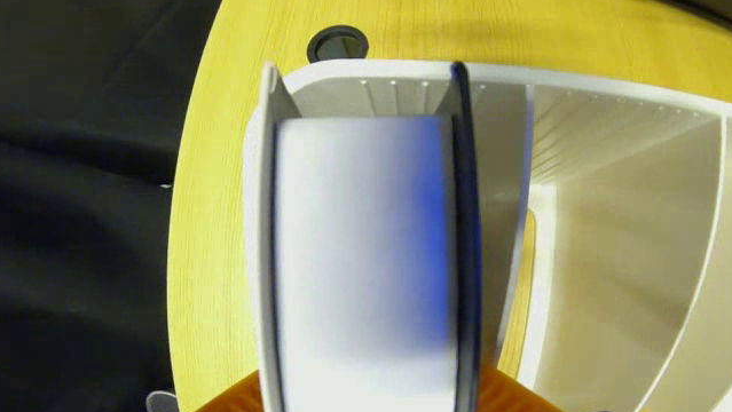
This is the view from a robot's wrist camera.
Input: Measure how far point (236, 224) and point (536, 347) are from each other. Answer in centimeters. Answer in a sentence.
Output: Taking depth into account, point (236, 224) and point (536, 347) are 30.8 centimeters apart.
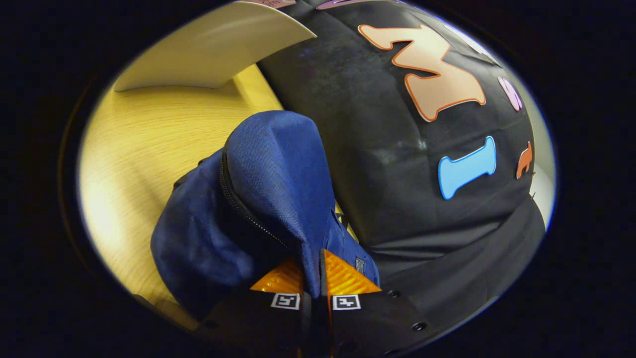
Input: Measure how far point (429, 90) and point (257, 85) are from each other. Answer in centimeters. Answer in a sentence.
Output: Taking depth into account, point (429, 90) and point (257, 85) are 43.9 centimeters apart.
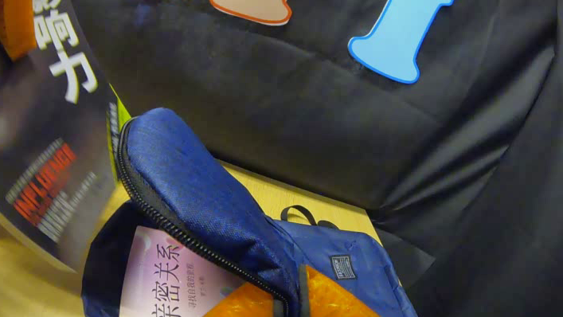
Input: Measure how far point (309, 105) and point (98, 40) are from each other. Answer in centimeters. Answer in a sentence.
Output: Taking depth into account, point (309, 105) and point (98, 40) are 49.8 centimeters apart.
